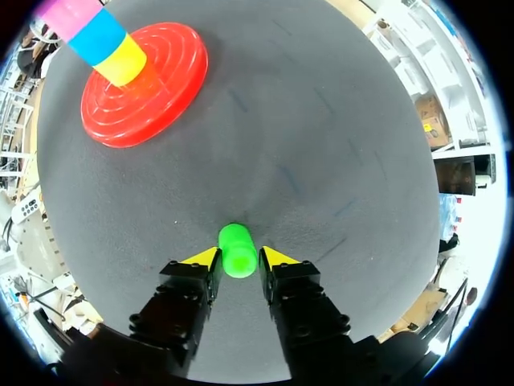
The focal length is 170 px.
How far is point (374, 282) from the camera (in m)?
0.171
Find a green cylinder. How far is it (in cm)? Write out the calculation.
Location: (239, 259)
Edge pixels: (221, 254), (254, 247)
Size in the image = sqrt((254 - 221)**2 + (254 - 247)**2) = 34 px
True size ~ 2.1 cm
Depth = focal length * true size / size in the image = 170 * 2.1 / 34 = 10.5 cm
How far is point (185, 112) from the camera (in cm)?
14.8
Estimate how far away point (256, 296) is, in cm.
15.9
